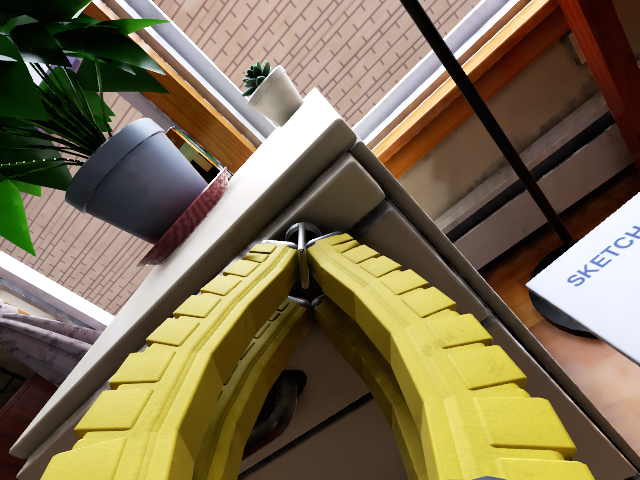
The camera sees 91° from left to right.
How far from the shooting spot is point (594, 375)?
1.896ft

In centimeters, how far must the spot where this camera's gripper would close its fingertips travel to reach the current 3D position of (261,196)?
4.9

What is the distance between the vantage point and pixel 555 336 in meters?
0.666

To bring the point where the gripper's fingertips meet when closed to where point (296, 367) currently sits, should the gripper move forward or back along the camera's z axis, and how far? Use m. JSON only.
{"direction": "forward", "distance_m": 0.046}

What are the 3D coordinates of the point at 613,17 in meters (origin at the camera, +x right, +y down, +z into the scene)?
(0.482, -0.365, 0.513)

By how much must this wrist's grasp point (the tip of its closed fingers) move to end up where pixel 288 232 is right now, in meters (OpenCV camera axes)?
(-0.009, -0.023, -0.001)

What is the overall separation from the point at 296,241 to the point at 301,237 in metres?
0.016

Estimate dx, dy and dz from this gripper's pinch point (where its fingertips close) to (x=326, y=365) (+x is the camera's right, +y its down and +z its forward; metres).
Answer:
(0.010, 0.058, 0.046)

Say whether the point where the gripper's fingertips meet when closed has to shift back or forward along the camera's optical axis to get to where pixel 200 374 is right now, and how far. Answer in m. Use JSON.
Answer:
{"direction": "back", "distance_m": 0.068}

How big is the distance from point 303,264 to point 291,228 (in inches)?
1.02

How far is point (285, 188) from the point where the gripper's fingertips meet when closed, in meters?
0.047

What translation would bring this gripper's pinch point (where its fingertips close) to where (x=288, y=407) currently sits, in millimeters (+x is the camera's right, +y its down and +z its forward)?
(-12, 76, 33)

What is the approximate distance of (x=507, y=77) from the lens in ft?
2.288

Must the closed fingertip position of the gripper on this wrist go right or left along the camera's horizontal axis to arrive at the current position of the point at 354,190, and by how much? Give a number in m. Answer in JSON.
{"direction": "right", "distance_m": 0.021}

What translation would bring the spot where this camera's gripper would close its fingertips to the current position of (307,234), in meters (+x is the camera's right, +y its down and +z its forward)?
(0.000, -0.022, -0.001)

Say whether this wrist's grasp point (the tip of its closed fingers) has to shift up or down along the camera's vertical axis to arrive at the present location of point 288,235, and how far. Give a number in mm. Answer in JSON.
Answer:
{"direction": "up", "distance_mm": 21}

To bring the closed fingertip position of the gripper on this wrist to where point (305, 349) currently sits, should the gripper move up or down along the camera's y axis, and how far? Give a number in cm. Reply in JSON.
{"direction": "down", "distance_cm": 4.6}

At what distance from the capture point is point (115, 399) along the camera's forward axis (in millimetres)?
71

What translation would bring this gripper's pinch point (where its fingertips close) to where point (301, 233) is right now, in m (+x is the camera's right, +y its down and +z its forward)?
(-0.002, -0.022, -0.012)
